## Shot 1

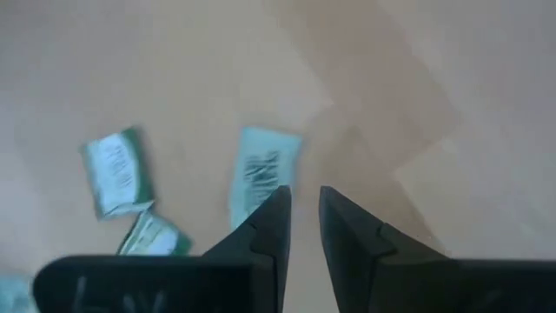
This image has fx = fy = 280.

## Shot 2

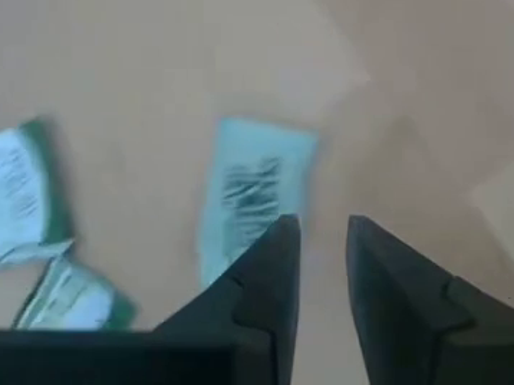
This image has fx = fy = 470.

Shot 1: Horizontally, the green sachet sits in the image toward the left.
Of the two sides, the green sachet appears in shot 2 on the left.
